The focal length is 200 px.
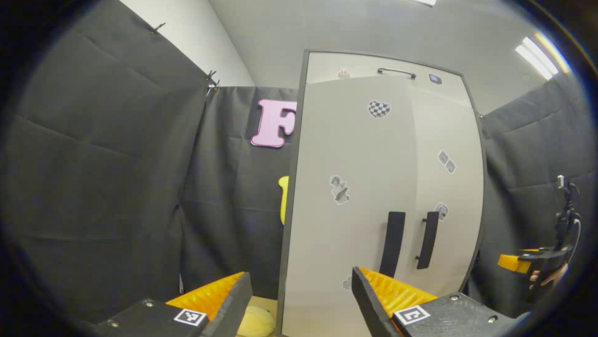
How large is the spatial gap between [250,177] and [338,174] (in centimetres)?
65.6

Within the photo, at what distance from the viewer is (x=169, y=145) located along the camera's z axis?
0.83m

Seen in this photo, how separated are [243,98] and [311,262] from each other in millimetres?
1096

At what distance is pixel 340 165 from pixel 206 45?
1885 mm

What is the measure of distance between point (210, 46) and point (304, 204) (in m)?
1.97

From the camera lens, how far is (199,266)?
0.81 m

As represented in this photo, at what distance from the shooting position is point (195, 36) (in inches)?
46.87

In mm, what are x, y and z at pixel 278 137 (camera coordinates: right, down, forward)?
(-113, -194, 1062)

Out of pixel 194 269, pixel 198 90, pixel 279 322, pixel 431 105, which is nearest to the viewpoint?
pixel 279 322

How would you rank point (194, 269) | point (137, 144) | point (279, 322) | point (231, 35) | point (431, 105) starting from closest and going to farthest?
point (279, 322)
point (431, 105)
point (137, 144)
point (194, 269)
point (231, 35)

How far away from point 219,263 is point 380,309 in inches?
39.25

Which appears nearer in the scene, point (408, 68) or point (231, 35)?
point (408, 68)

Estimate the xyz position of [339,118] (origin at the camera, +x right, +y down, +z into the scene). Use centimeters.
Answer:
(9.4, -13.2, 44.2)

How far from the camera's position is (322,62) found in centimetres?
52.8

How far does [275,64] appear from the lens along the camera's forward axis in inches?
91.20

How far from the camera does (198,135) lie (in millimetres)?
1022

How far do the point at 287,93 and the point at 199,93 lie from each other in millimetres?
560

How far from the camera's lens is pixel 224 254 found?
2.810 feet

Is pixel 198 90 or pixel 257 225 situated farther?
pixel 198 90

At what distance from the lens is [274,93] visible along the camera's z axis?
45.30 inches

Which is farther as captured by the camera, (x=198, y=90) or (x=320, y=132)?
(x=198, y=90)

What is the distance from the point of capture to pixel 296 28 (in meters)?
1.66

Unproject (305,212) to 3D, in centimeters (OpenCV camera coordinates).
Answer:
(1.4, 11.0, 42.9)
